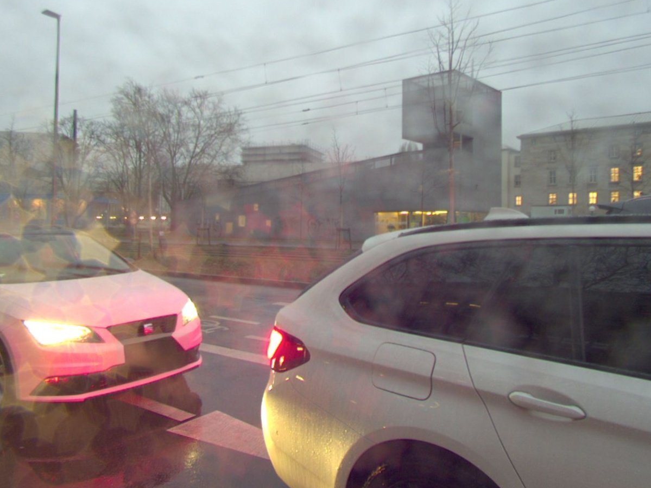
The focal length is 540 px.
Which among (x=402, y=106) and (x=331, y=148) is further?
(x=402, y=106)

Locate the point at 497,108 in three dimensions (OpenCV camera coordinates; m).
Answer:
(15.27, -11.77, 48.78)

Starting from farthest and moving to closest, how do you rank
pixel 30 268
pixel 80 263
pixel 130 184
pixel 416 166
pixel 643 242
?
pixel 130 184 → pixel 416 166 → pixel 80 263 → pixel 30 268 → pixel 643 242

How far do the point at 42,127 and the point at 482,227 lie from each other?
3143 inches

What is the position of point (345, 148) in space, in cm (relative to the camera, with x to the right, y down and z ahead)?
(91, -447, 2594)

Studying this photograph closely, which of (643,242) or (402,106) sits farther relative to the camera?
(402,106)

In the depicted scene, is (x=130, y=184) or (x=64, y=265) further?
(x=130, y=184)

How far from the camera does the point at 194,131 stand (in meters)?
75.3

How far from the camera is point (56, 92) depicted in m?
18.7

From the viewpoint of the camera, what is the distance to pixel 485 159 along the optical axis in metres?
47.0

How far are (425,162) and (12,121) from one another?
3034 cm

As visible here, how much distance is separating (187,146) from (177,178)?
4.76m

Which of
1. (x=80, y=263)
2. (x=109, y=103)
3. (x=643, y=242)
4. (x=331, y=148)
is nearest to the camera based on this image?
(x=643, y=242)

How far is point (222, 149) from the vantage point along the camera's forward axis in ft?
257

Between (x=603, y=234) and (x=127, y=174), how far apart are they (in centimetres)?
6835

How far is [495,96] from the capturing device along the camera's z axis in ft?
160

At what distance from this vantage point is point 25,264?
6570 mm

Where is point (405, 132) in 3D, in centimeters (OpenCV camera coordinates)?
(668, -909, 4529)

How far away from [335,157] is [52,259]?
2048cm

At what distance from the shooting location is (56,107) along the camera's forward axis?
740 inches

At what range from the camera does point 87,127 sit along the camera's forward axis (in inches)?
2878

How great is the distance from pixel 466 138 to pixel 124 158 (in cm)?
4114

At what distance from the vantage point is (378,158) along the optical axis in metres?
46.8
